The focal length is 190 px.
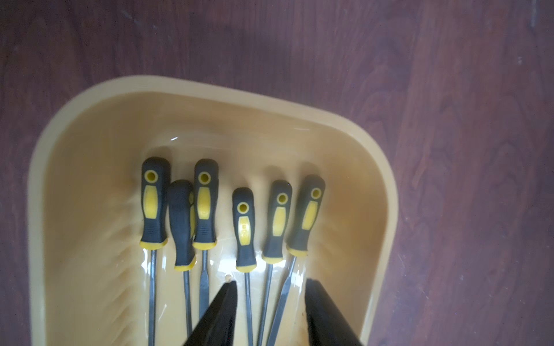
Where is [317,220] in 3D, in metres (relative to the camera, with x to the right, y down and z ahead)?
(0.038, 0.035, 0.165)

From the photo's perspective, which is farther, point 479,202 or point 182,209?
point 479,202

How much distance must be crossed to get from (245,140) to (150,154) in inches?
2.66

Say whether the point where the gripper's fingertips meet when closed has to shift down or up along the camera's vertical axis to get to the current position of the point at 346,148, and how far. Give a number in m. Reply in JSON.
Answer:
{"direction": "up", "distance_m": 0.064}

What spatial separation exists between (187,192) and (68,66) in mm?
110

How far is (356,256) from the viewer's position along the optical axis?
12.3cm

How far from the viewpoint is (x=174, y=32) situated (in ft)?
0.436

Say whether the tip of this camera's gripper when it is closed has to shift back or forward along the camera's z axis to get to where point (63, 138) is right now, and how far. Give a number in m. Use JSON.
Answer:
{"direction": "back", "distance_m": 0.017}

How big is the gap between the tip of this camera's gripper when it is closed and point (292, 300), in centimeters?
9.8

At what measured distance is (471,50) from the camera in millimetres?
160

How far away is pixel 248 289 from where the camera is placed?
167mm

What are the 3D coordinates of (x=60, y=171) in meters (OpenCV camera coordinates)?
(-0.090, -0.002, 0.082)

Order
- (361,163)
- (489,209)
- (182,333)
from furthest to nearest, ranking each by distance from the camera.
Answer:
(489,209) > (182,333) > (361,163)

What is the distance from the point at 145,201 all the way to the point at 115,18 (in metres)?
0.115

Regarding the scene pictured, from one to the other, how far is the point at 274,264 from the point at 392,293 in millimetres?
125

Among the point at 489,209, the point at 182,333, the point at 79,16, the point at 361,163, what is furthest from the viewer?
the point at 489,209

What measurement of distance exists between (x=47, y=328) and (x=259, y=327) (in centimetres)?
14.1

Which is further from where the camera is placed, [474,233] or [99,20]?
[474,233]

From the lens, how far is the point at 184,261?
0.144 metres

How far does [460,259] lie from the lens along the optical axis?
7.60 inches

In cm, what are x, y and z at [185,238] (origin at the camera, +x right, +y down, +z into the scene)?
(-6.3, 4.2, 14.0)

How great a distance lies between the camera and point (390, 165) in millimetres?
169

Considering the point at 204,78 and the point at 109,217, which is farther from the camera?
the point at 204,78

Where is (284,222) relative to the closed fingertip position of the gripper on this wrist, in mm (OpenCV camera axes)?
(9, -17, 55)

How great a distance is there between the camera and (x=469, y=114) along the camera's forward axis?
169mm

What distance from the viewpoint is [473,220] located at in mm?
187

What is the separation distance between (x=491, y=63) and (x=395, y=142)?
0.102 m
